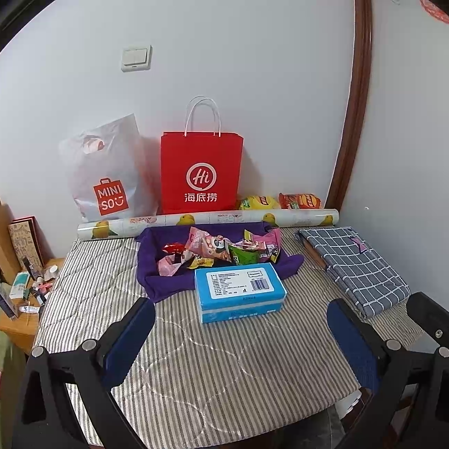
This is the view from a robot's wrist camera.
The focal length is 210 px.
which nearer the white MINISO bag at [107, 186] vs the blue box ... The blue box
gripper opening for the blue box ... 9.9 centimetres
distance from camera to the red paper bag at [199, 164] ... 54.5 centimetres
